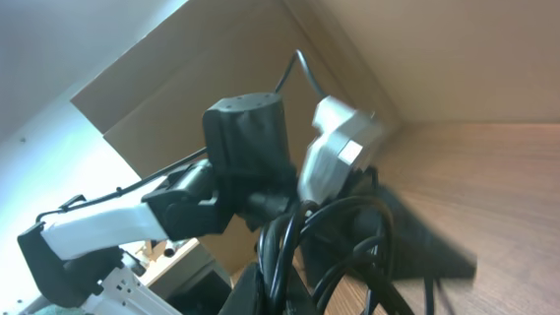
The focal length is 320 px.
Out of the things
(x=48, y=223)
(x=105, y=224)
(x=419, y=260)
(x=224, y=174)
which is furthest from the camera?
(x=48, y=223)

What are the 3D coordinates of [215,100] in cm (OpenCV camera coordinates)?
(-20.5, -17.8, 100.4)

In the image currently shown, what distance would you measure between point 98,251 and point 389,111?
954 millimetres

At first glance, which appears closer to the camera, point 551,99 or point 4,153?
point 551,99

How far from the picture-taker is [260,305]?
0.075 meters

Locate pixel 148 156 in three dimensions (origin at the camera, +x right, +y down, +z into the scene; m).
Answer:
(-0.414, -0.004, 0.992)

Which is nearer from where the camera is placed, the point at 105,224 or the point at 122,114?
the point at 105,224

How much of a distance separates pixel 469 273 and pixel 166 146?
934 mm

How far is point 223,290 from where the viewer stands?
7.486 ft

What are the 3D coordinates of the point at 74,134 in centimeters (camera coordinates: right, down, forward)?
(-148.7, -16.7, 225.9)

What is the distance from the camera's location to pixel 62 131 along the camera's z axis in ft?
7.383

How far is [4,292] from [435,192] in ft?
10.049

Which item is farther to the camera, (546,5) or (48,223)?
(546,5)

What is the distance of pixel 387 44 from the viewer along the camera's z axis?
2.954 ft

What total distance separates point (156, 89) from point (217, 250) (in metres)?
0.540

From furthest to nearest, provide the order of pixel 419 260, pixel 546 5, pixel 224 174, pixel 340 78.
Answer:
pixel 340 78
pixel 546 5
pixel 224 174
pixel 419 260

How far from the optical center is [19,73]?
2.149 meters

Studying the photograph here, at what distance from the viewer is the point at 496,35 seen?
0.625 m

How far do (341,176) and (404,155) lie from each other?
0.806m

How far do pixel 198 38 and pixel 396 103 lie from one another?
672 mm

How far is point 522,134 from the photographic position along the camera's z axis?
688 millimetres

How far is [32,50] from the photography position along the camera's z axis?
2.137 metres

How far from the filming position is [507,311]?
0.424 meters
